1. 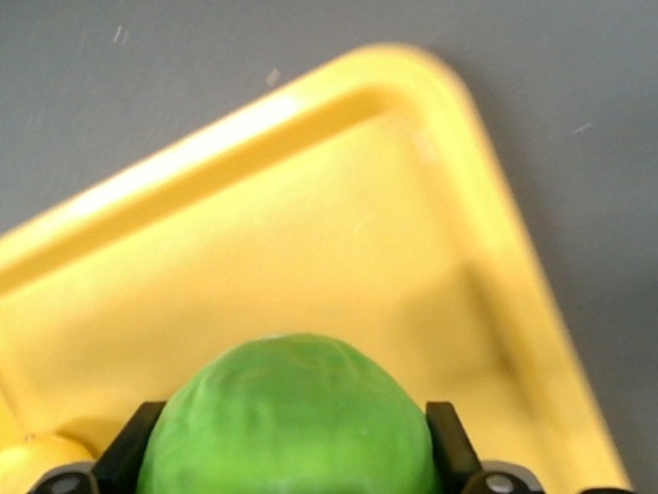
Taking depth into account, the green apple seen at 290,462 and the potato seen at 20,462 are 0.243 m apart.
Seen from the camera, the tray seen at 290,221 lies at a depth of 0.260 m.
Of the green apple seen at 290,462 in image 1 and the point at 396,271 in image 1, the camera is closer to the green apple seen at 290,462 in image 1.
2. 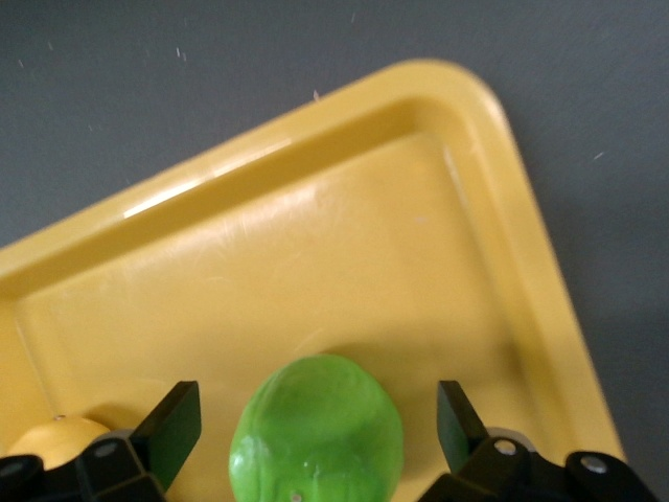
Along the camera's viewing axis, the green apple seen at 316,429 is 0.145 m out.
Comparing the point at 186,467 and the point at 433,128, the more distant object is the point at 186,467.
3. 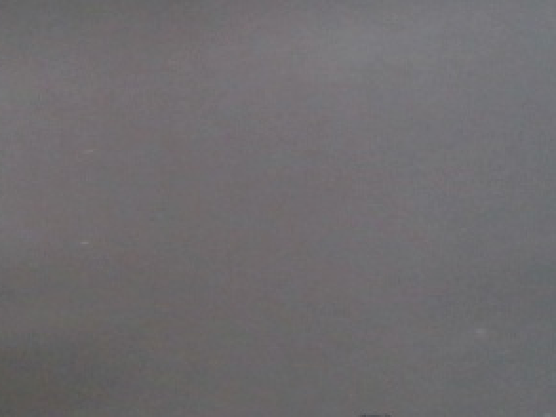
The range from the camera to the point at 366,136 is 0.521 m.
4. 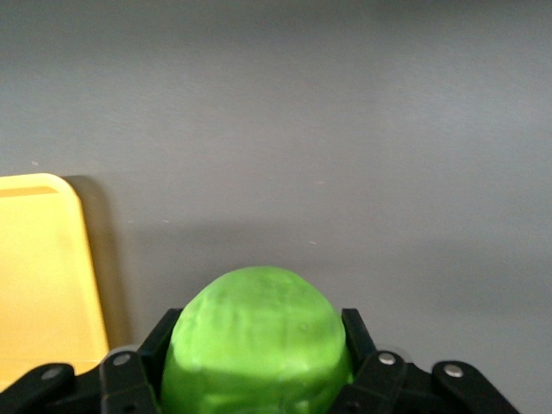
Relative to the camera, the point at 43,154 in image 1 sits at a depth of 0.283 m.
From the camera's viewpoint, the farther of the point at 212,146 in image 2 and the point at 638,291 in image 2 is the point at 212,146 in image 2.
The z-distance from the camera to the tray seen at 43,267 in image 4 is 0.403 m.
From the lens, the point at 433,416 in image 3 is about 0.567 m away.
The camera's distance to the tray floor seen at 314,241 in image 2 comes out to 0.212 m.
